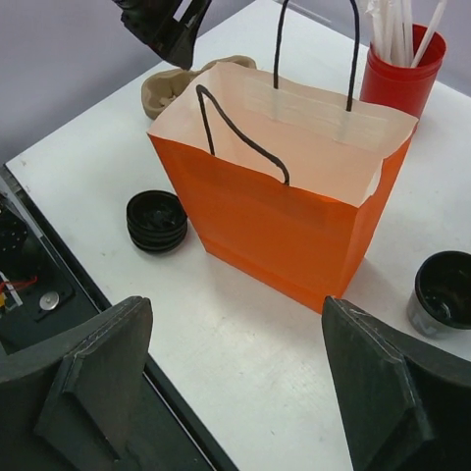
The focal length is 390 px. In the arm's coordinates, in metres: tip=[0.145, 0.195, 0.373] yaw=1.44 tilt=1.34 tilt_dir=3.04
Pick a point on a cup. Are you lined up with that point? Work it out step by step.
Cup: pixel (458, 294)
Going straight down, the gripper lands at: (269, 384)
Gap right in the picture ~ 0.238 m
Gap up in the picture ~ 0.097 m
Picture right, in the arm's axes = (cos(yaw), sin(yaw)) = (cos(1.44), sin(1.44)) = (0.130, 0.991)
Picture up, in the arm's axes = (-sin(yaw), cos(yaw)) = (-0.991, 0.130)
Move = gap right * picture right + gap up * picture up = 0.238 * (0.130, 0.991) + 0.097 * (-0.991, 0.130) = (-0.065, 0.248) m
Target = tip + move = (0.145, 0.195) + (-0.065, 0.248) = (0.080, 0.443) m
Length of the move = sqrt((-0.065)**2 + 0.248**2) = 0.256 m
Lined up (within 0.02 m)? 0.256 >= 0.02, so no
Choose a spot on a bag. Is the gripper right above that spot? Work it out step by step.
Bag: pixel (284, 201)
Going straight down, the gripper lands at: (269, 384)
Gap right in the picture ~ 0.025 m
Gap up in the picture ~ 0.129 m
Picture right, in the arm's axes = (cos(yaw), sin(yaw)) = (cos(1.44), sin(1.44)) = (0.130, 0.991)
Picture up, in the arm's axes = (-sin(yaw), cos(yaw)) = (-0.991, 0.130)
Move = gap right * picture right + gap up * picture up = 0.025 * (0.130, 0.991) + 0.129 * (-0.991, 0.130) = (-0.125, 0.042) m
Target = tip + move = (0.145, 0.195) + (-0.125, 0.042) = (0.020, 0.237) m
Length of the move = sqrt((-0.125)**2 + 0.042**2) = 0.132 m
Lined up (within 0.02 m)? 0.132 >= 0.02, so no
